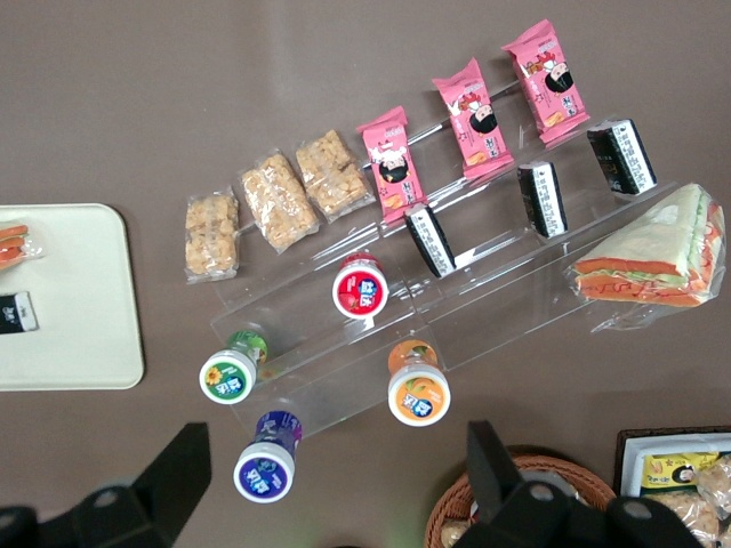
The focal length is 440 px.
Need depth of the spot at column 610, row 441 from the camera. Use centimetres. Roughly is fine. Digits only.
66
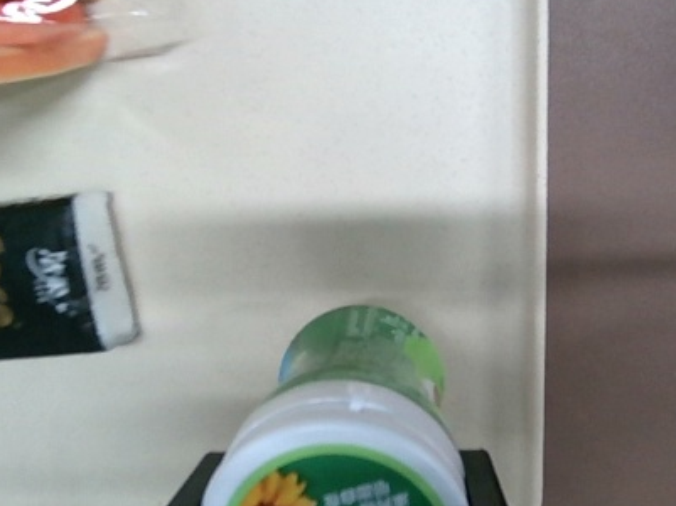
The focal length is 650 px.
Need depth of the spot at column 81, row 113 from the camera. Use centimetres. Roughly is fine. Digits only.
24
